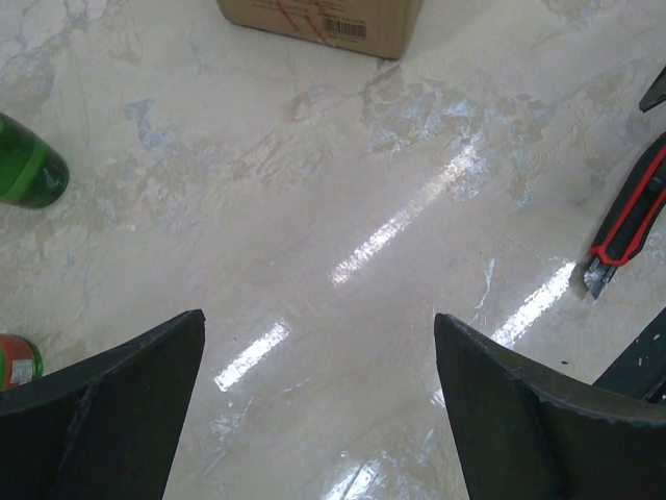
(1) Is the point at (x=553, y=41) nearer the camera than the point at (x=390, y=403) is? Return a boolean.
Solution: False
(2) depth check: the point at (x=336, y=440) beyond the point at (x=470, y=399)? Return a boolean.
Solution: True
(3) Not the pixel distance, the real one: how far is the point at (x=98, y=38) from the point at (x=553, y=41), in m? No need to be exact. Use a full sentence.
Solution: The real-world distance between the point at (x=98, y=38) and the point at (x=553, y=41) is approximately 0.45 m.
(4) Say how far the point at (x=336, y=440) is from the point at (x=390, y=403). Measure in m. No need to be exact. Use a full sentence.
Solution: The straight-line distance between the point at (x=336, y=440) and the point at (x=390, y=403) is 0.05 m.
(5) depth from camera for the point at (x=367, y=130)
Measure in m. No need to be exact. Use a full sentence.
Solution: From the lens, the point at (x=367, y=130) is about 0.37 m away.
(6) Not the pixel distance, the real one: how far is the point at (x=629, y=111) from the point at (x=367, y=130), in m? No need to be exact. Use a full sentence.
Solution: Taking depth into account, the point at (x=629, y=111) and the point at (x=367, y=130) are 0.24 m apart.
(7) How far is the point at (x=98, y=38) from me, looking through this camera, in m? No need to be exact. Use a full sentence.
Solution: The point at (x=98, y=38) appears at a camera distance of 0.41 m.
